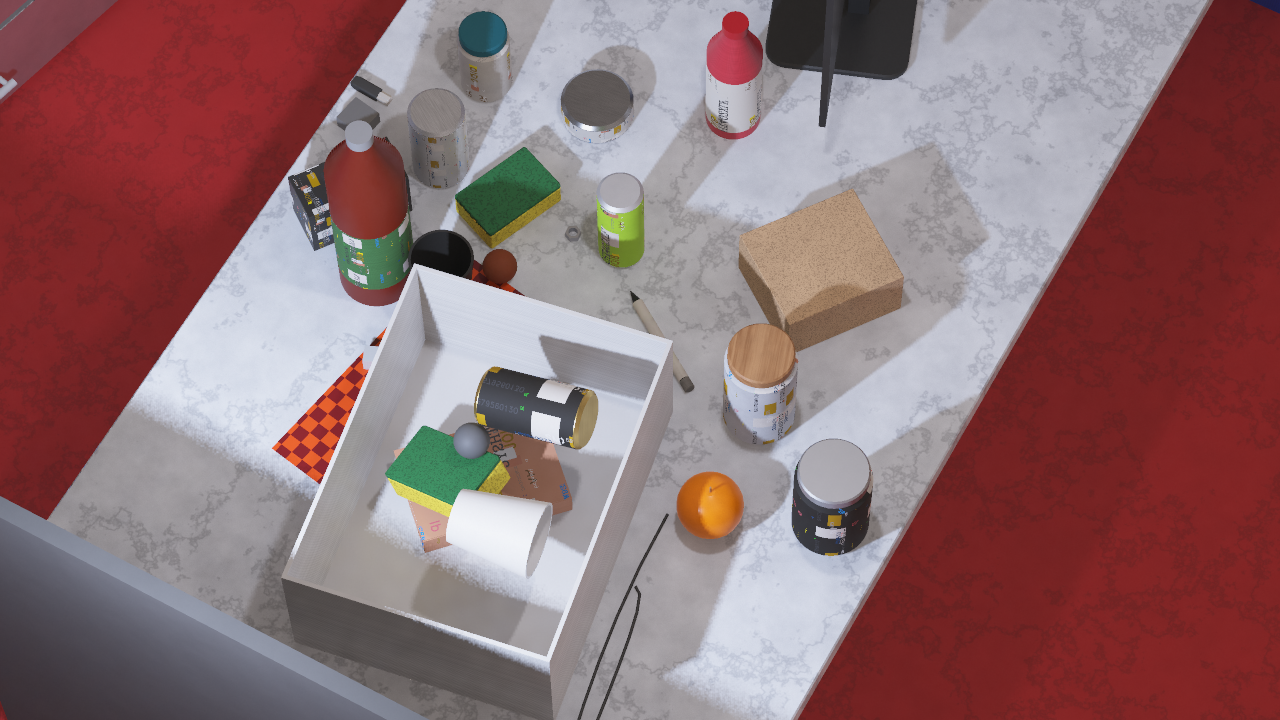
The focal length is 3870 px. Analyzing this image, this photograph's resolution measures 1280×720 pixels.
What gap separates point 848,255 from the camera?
4362 millimetres

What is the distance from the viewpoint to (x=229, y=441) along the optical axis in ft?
14.25

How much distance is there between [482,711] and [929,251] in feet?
2.49

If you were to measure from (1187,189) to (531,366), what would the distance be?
121.8cm

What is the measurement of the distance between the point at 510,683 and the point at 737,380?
1.369 feet

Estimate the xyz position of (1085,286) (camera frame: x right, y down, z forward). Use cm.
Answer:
(59.0, -9.7, 513.0)

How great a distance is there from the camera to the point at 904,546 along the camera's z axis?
4955 mm

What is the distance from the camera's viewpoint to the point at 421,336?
172.16 inches

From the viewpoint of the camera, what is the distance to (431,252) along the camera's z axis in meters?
4.37

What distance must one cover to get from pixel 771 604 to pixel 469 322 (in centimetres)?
46.2

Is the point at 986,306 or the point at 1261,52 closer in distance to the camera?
the point at 986,306

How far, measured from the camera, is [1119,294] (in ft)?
16.81

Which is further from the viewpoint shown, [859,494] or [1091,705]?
[1091,705]

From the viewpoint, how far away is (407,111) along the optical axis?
4.40 meters

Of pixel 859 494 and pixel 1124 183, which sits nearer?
pixel 859 494

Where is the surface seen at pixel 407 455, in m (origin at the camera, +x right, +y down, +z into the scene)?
(-0.255, 0.105, 4.251)

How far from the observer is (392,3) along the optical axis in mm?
5345
